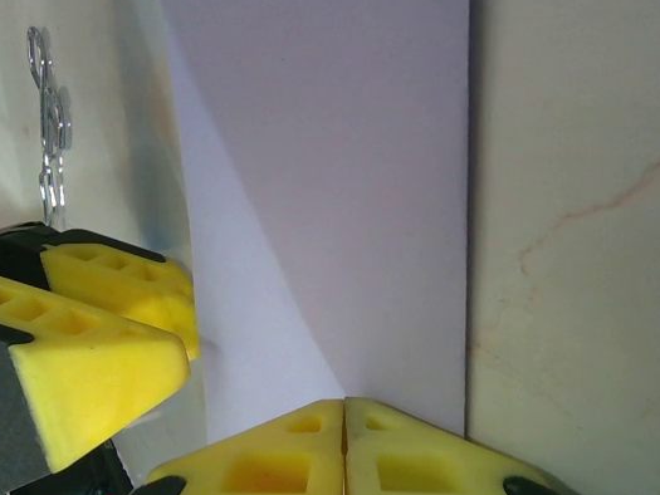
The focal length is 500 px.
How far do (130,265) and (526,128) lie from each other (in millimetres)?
147

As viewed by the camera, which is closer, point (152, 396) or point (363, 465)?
point (363, 465)

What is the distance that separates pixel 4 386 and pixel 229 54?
0.314 ft

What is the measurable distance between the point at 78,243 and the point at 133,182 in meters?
0.058

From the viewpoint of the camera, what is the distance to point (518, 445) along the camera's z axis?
0.226 ft

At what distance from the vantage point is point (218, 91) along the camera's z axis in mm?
126

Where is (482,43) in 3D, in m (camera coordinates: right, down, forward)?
(0.020, -0.026, 0.063)

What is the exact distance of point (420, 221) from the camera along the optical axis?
0.077 meters

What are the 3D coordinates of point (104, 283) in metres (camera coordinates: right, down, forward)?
(-0.073, 0.012, 0.160)

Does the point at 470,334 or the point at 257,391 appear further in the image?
the point at 257,391

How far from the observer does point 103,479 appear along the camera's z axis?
0.431 m

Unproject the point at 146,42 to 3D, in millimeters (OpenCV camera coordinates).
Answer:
(-67, -75, 180)

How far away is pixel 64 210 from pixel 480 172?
0.453 metres

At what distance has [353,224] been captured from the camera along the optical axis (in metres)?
0.091

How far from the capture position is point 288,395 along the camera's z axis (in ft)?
0.404

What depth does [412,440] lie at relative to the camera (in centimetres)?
7.4

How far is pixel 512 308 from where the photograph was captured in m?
0.066

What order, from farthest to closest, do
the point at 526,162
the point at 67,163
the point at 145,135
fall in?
the point at 67,163
the point at 145,135
the point at 526,162

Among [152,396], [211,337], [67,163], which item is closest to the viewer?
[152,396]

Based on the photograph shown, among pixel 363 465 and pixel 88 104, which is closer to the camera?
pixel 363 465

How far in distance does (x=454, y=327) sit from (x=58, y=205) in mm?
471

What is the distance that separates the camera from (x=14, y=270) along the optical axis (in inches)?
6.61
